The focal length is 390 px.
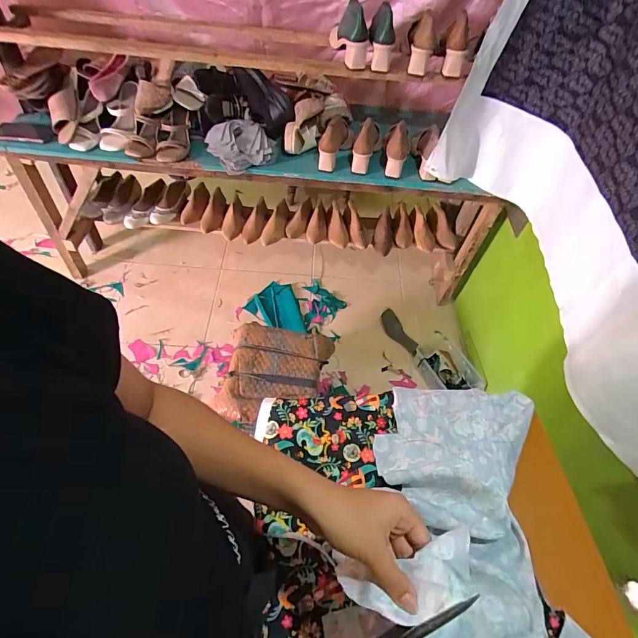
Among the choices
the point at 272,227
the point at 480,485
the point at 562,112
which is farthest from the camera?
the point at 272,227

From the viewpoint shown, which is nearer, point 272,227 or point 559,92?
point 559,92

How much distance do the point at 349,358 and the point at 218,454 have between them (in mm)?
1225

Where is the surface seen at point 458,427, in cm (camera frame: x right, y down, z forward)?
(22.8, 17.7, 64.4)

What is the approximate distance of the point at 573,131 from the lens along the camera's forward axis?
1.035 metres

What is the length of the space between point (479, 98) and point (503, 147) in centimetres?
17.9

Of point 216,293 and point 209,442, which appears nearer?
point 209,442

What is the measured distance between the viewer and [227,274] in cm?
177.8

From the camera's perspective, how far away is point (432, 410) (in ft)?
2.136

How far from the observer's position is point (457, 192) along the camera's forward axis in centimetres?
123.8

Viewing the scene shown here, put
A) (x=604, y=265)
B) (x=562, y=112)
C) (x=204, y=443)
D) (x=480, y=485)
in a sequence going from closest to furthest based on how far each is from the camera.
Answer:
1. (x=204, y=443)
2. (x=480, y=485)
3. (x=604, y=265)
4. (x=562, y=112)

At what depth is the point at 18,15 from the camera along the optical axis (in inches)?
45.22

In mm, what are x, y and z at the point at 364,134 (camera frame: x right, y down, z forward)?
(142, -572, 1221)

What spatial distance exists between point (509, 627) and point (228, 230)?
1477 millimetres

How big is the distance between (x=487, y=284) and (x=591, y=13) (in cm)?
90.2

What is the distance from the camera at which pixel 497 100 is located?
1.082 metres

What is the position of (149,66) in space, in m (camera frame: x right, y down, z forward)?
(-0.491, -0.730, 1.138)

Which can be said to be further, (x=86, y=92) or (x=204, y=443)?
(x=86, y=92)

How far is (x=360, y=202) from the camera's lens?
203.3 centimetres

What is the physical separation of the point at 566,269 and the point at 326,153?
729mm

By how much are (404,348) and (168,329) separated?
94.8 cm

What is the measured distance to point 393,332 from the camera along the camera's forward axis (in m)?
1.624

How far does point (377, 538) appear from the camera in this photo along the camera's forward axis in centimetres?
32.2
